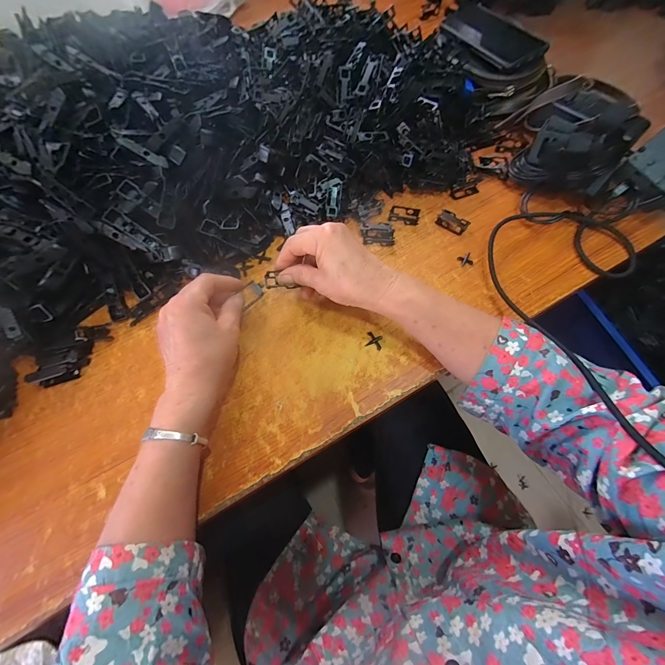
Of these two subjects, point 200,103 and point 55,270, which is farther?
point 200,103

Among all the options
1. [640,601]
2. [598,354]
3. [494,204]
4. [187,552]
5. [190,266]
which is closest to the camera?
[640,601]

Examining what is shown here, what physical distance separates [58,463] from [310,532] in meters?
0.310

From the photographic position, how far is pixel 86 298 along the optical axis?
378mm

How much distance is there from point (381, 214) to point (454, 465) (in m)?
0.352

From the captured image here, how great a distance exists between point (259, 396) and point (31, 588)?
0.250 metres

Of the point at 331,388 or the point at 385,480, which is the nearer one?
the point at 331,388

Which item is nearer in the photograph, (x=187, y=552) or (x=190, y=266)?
(x=187, y=552)

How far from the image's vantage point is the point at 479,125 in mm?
466

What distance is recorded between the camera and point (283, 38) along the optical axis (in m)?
0.411

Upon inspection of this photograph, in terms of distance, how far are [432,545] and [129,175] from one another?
22.80 inches

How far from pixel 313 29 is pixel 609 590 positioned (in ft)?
2.041

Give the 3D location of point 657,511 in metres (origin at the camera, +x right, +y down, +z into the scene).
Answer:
(0.213, 0.117, 0.205)

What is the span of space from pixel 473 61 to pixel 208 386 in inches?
22.55

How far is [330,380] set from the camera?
33.7cm

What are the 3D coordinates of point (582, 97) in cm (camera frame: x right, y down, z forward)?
(33.6, -31.4, 41.9)

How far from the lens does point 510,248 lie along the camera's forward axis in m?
0.392

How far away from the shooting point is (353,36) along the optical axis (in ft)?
1.281

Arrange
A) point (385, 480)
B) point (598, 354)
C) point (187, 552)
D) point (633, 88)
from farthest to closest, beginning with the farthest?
point (598, 354)
point (633, 88)
point (385, 480)
point (187, 552)

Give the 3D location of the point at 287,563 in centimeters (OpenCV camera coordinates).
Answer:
(-5.7, 29.4, 39.9)

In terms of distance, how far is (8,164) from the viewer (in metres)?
0.359

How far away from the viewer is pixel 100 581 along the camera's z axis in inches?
8.33

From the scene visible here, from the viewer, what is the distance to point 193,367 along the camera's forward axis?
10.70 inches
